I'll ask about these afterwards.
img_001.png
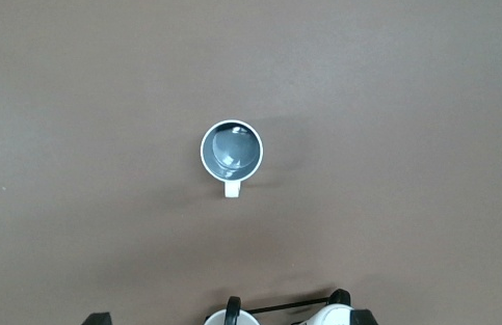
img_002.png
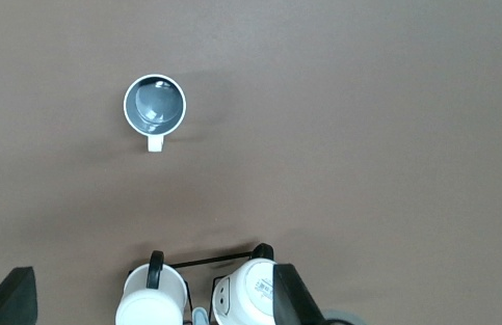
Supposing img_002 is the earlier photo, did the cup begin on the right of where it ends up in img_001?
no
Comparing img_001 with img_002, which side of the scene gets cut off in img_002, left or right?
left
